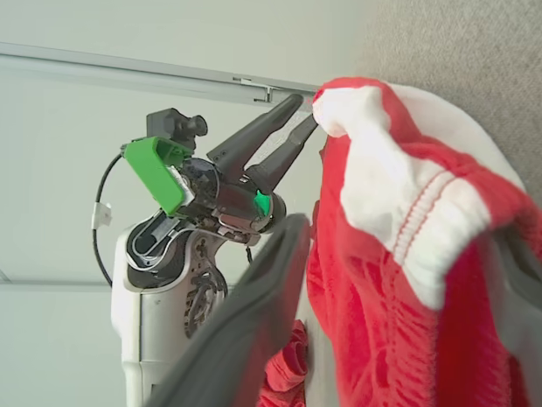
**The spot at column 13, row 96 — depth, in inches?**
About 32.9 inches.

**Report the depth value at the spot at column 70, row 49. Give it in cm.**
Roughly 77.6 centimetres.

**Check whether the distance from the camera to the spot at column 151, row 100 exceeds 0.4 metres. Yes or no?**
Yes.

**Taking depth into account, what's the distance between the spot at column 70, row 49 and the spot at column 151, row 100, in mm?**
~143 millimetres

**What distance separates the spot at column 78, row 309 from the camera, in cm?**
I'd say 136.8 centimetres.

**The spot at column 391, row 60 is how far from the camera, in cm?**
The spot at column 391, row 60 sits about 24.9 centimetres away.

